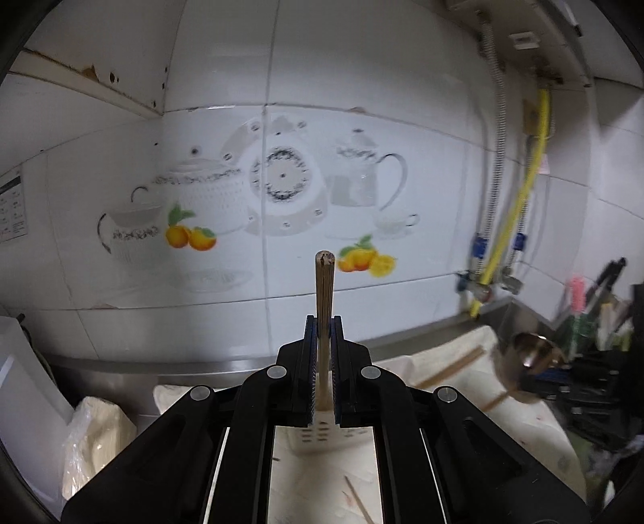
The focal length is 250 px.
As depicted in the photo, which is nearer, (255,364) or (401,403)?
(401,403)

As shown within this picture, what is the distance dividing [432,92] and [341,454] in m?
0.582

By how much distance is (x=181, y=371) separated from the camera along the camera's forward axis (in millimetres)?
311

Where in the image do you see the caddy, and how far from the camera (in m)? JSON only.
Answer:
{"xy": [322, 433], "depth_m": 0.278}

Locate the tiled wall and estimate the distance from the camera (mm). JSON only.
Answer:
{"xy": [362, 81], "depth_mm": 259}

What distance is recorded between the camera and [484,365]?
0.473 m

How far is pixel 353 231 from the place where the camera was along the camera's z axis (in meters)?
0.337

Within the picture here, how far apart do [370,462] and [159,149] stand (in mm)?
521

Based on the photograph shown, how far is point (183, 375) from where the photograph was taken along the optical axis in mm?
306

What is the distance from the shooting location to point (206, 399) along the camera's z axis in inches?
2.50

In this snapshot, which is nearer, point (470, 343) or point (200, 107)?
point (200, 107)

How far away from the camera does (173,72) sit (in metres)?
0.184

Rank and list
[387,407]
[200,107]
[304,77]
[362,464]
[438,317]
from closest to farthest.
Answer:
[387,407] < [200,107] < [304,77] < [362,464] < [438,317]

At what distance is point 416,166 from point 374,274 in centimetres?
17.7

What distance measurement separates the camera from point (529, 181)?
32.2 centimetres

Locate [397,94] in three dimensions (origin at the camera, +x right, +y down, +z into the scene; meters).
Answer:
(0.101, -0.229, 0.278)

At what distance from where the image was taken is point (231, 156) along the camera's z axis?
0.251 m

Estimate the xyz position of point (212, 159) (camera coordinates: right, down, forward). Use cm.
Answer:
(-12.7, -11.5, 24.5)

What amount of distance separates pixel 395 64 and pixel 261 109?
0.201m
